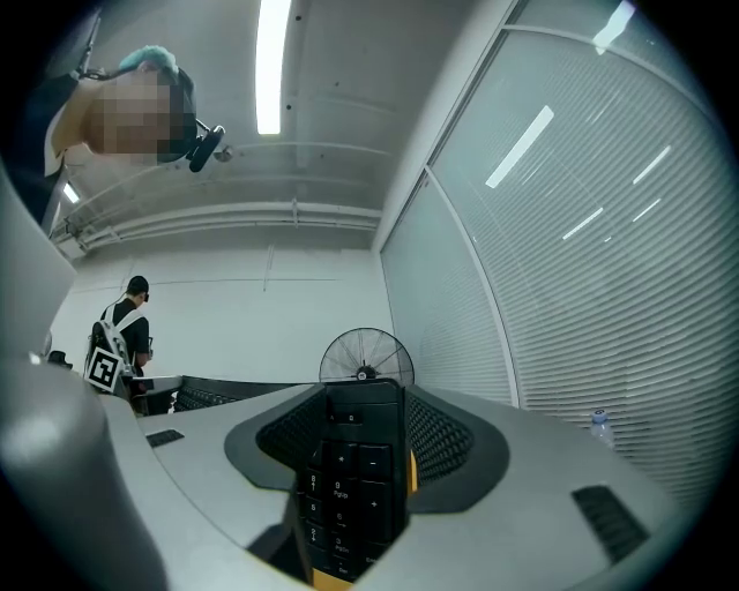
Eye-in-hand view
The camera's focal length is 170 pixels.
Pixel (343, 193) vs pixel (430, 315): is the first one nearer the camera? Return a boolean. False
Pixel (307, 149) vs pixel (412, 365): is the first one nearer the camera? Return a boolean. False
Pixel (531, 281) vs pixel (213, 242): is the first one nearer the camera? Return a boolean. True
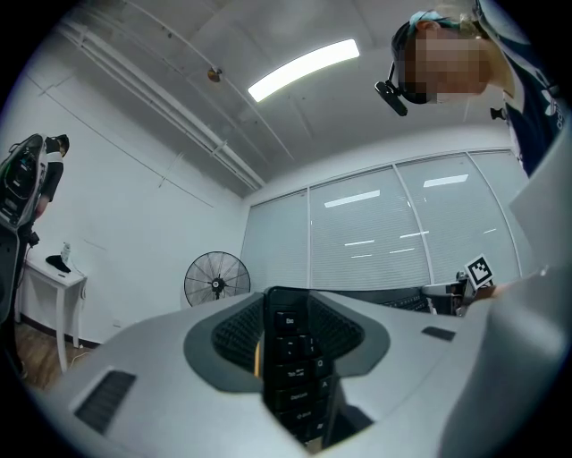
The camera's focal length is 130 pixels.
Pixel (180, 167) vs pixel (238, 256): is the first one nearer the camera? Return a boolean. True
Pixel (264, 141) vs pixel (266, 108): is the first one nearer the camera? Return a boolean. False
Pixel (332, 282) vs pixel (209, 177): is the first one nearer the camera? Return a boolean. True
